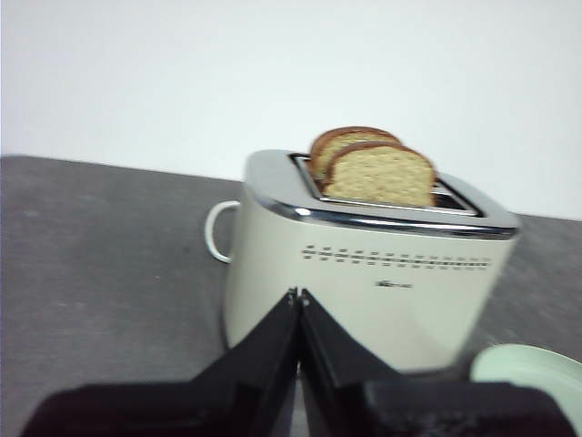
In this image, is the toaster less than 4 inches from the tips of the fingers? Answer yes or no. no
How far ahead of the fingertips, in the direction they point, is the bread at x=370, y=170? A rough figure will do. ~9 inches
How much lateral travel brings the tool tip in line with the mint-green plate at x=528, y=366? A rough figure will do. right by 10 inches
Tell me how much farther the gripper must advance to line up with the mint-green plate. A rough figure will do. ~10 inches
